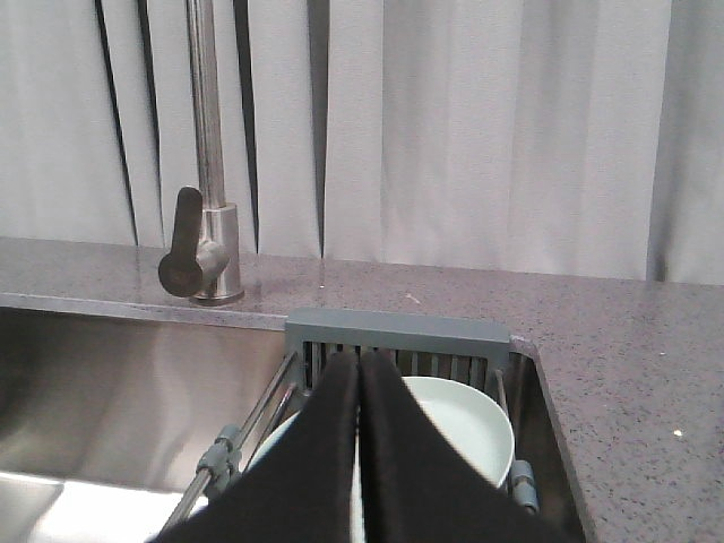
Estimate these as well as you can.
What's the camera's distance to the spot at [577, 194], in centimetres?
Answer: 61.2 centimeters
What's the camera's distance to the spot at [234, 112], in centimetres?
Answer: 65.1 centimeters
What's the camera's distance to the spot at [60, 239], in centimetres?
Answer: 76.4 centimeters
